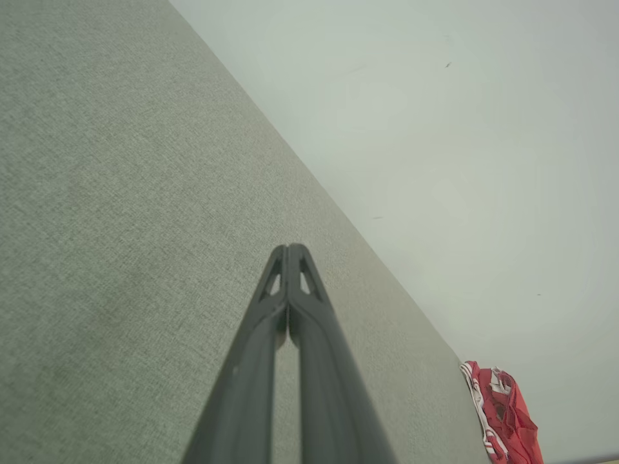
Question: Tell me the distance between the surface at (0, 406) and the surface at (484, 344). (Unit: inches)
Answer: 39.4 inches

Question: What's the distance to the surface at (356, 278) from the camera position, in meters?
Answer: 0.396 meters

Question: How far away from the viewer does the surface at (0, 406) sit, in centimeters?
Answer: 10.2 centimeters

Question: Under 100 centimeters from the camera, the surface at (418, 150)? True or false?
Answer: True

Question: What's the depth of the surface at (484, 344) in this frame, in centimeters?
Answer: 87.0 centimeters

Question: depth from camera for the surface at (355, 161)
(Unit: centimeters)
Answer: 64.6 centimeters

